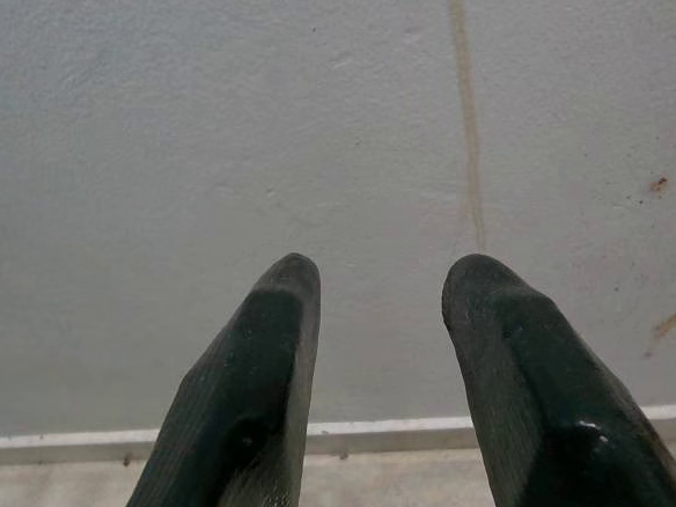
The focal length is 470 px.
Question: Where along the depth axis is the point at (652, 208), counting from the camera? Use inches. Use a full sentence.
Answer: From where the picture was taken, the point at (652, 208) is about 13.5 in away.

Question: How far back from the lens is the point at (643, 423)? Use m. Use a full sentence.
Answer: Seen from the camera, the point at (643, 423) lies at a depth of 0.058 m.

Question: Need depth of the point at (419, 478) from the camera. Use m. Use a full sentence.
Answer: In this image, the depth of the point at (419, 478) is roughly 0.656 m.

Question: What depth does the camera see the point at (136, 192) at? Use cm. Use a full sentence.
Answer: From where the picture was taken, the point at (136, 192) is about 36.7 cm away.

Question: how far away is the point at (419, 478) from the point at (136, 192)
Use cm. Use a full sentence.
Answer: The real-world distance between the point at (136, 192) and the point at (419, 478) is approximately 53.7 cm.

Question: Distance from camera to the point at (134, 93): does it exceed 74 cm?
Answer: nope

